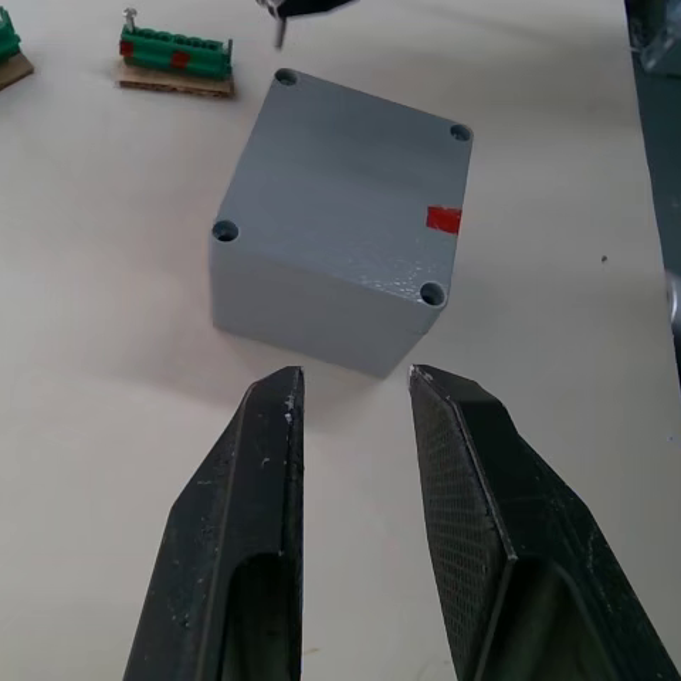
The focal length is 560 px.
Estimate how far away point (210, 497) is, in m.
0.066
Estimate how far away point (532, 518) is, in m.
0.061
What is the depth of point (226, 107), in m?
0.253
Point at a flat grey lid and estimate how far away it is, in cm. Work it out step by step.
Location: (339, 162)
Edges: (243, 152), (451, 219)
Apparent size = √((451 − 243)² + (219 − 152)²) = 219 px
Real size ≈ 6.8 cm
Depth = focal length × real size / apparent size = 560 × 6.8 / 219 = 17.4 cm
